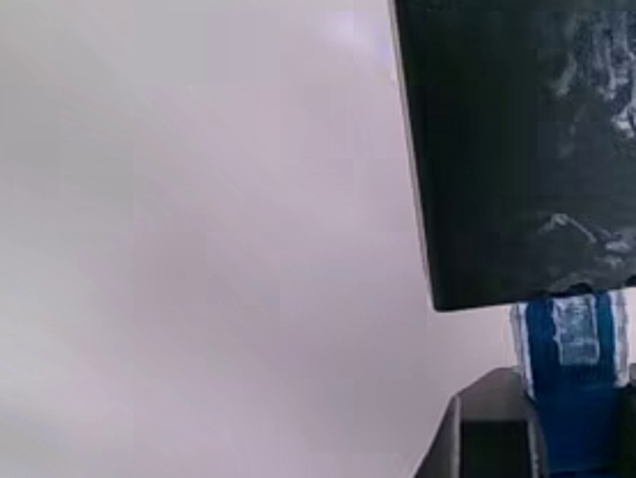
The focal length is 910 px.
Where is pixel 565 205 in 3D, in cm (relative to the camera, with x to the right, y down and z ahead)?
(1.9, -0.3, 7.0)

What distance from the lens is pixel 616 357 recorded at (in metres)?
0.08

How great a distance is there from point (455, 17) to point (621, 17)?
0.01 m

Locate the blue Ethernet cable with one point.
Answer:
(579, 410)

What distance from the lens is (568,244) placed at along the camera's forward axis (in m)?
0.07

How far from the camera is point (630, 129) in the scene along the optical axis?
0.07 m

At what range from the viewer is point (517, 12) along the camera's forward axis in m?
0.07

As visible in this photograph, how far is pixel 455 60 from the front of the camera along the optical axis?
69mm

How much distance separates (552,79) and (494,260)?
1.4 centimetres

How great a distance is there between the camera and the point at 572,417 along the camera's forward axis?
85 millimetres

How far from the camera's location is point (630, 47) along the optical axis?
0.222ft

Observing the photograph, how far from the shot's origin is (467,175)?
2.77 inches

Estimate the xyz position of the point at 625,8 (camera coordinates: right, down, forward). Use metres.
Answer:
(0.023, -0.017, 0.067)
